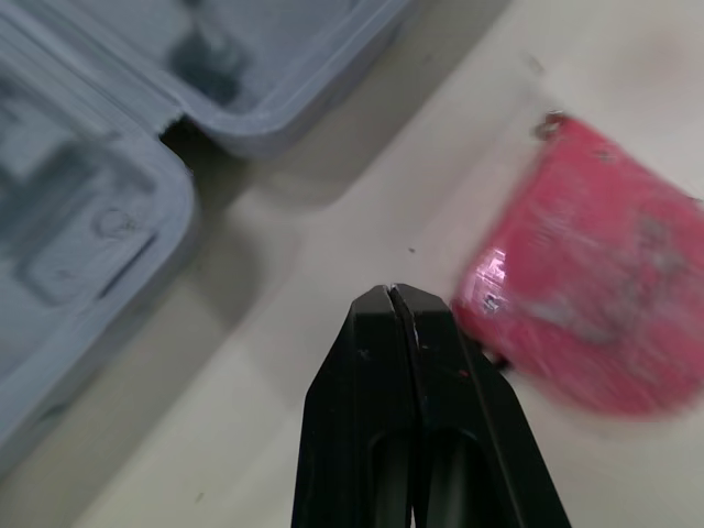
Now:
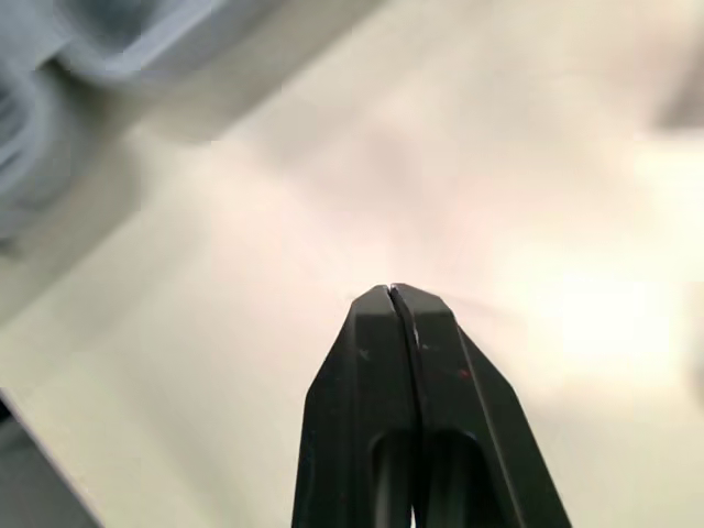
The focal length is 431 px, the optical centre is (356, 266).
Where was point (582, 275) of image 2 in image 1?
out of view
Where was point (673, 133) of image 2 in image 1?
out of view
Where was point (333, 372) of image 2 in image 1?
on the gripper
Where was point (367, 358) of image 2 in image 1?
on the gripper
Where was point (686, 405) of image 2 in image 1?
out of view
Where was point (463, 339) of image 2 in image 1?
on the gripper
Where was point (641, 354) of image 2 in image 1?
out of view
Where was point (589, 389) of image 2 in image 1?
out of view
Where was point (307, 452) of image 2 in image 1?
on the gripper
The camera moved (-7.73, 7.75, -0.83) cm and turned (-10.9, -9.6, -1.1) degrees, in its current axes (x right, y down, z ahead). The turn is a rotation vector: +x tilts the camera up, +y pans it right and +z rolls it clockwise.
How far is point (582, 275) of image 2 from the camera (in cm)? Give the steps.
Same point in image 1: out of view, so can't triangulate
Depth by eye ≈ 11.1 cm
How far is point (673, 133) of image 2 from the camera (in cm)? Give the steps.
Same point in image 1: out of view, so can't triangulate
Depth by eye ≈ 11.0 cm
